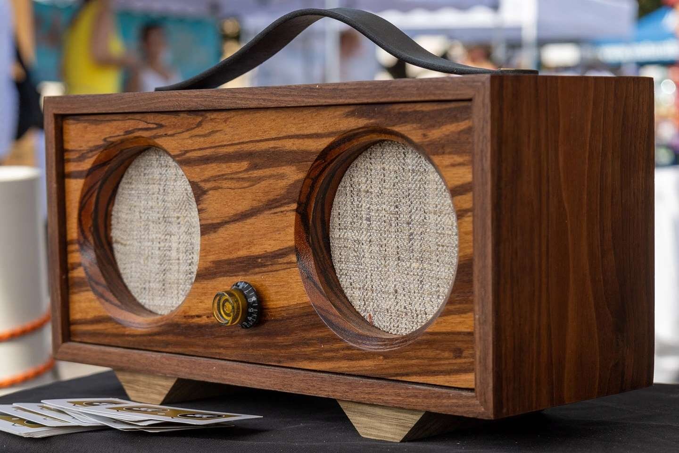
- Compute the depth of the speaker grille cloth at 393,238 in camera coordinates.
- Approx. 911 mm.
- quick check: the numbered knob dial or the point at 4,277 closer to cam?
- The numbered knob dial.
- What's the camera depth reading for the wooden speaker box?
- Approx. 930 mm.
